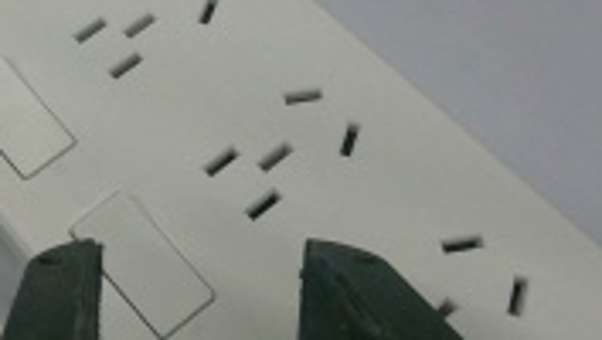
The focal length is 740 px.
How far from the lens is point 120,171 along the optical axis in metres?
0.148

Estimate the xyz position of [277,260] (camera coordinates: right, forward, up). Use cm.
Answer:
(-0.5, 14.3, -1.7)

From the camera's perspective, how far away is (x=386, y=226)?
0.150 meters

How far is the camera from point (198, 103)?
158 millimetres

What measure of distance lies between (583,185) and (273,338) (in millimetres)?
91

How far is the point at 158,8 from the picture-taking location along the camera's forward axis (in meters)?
0.169

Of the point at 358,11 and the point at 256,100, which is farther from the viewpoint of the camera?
the point at 358,11

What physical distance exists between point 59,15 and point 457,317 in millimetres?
106

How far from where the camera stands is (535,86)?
0.201 meters

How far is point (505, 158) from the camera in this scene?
0.622 ft

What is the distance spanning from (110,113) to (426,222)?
0.221 ft

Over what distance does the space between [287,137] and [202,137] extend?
1.7cm

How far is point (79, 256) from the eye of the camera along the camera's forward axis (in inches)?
3.64

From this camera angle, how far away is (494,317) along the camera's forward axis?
14.4 cm

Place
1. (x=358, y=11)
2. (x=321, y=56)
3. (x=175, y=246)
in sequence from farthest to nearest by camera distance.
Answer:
(x=358, y=11) → (x=321, y=56) → (x=175, y=246)

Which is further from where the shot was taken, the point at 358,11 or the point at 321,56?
the point at 358,11

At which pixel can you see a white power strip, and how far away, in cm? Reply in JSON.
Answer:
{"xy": [297, 171], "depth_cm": 15.3}

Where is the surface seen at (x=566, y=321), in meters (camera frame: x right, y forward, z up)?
(0.047, 0.146, -0.028)
